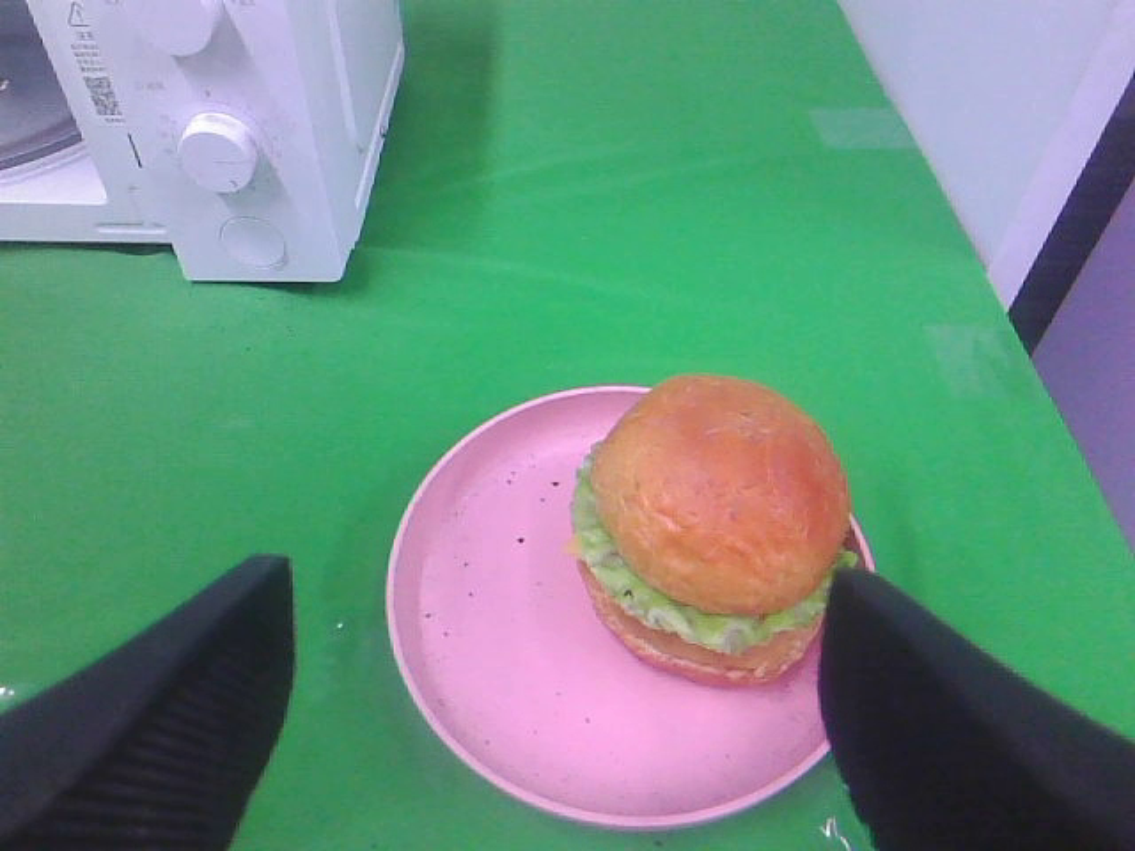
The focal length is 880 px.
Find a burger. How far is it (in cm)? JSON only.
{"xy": [712, 504], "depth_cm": 31.7}
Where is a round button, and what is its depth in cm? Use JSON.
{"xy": [219, 151], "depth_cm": 44.4}
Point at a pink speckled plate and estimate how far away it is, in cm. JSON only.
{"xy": [589, 734], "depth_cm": 35.4}
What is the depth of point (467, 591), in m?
0.40
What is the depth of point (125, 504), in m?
0.43
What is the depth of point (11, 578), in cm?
40.8
